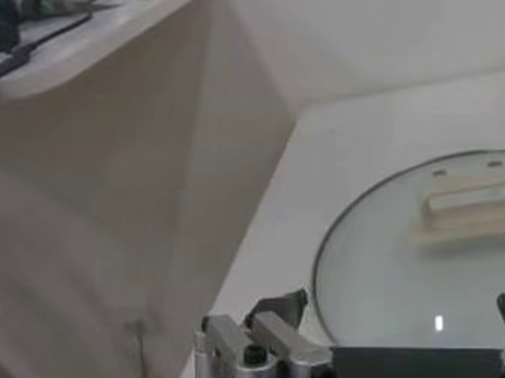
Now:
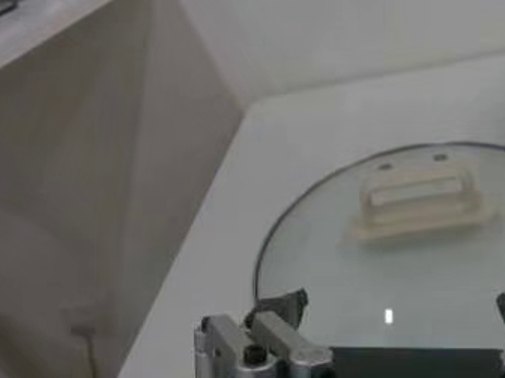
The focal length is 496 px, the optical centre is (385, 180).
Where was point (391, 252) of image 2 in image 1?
[446, 258]
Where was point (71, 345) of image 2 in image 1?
[124, 342]
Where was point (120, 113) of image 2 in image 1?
[177, 119]
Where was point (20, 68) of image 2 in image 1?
[87, 76]
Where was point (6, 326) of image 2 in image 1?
[66, 321]
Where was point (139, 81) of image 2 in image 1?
[195, 89]
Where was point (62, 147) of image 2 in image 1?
[122, 152]
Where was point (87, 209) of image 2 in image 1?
[144, 211]
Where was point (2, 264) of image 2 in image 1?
[64, 262]
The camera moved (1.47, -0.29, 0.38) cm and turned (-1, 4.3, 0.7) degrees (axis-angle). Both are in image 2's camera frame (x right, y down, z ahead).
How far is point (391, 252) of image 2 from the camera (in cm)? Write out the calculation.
Match in image 1: (446, 258)
Lens distortion: small
Corrected for the turn = (446, 258) rotated by (1, -4.3, -0.7) degrees = (409, 248)
Parallax in x = 409 − 391 = 18 px
Pixels from centre = 409 − 385 = 24 px
Depth = (focal length × move right − pixels from centre × move ahead) ÷ parallax = (496 × 1.47 − 24 × 0.38) ÷ 18 = (729.12 − 9.12) ÷ 18 = 720 ÷ 18 = 40.0 cm
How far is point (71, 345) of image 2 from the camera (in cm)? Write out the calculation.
Match in image 1: (124, 342)
Lens distortion: small
Corrected for the turn = (124, 342) rotated by (1, -4.3, -0.7) degrees = (78, 343)
Parallax in x = 78 − 71 = 7 px, too small to triangulate
Depth by eye ≈ 104.5 cm
